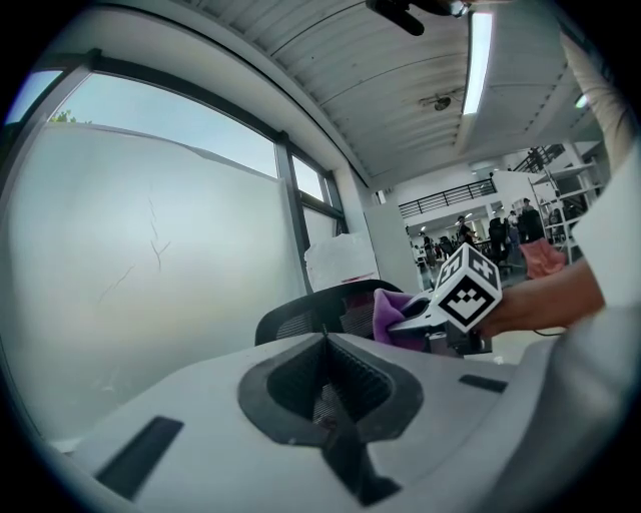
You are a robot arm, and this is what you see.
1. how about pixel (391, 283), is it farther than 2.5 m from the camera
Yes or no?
no
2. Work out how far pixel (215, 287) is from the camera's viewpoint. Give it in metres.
0.623 m
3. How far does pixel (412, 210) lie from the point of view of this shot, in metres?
6.141 m
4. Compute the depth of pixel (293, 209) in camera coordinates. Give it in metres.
1.149 m
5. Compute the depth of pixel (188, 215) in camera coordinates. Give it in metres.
0.568 m
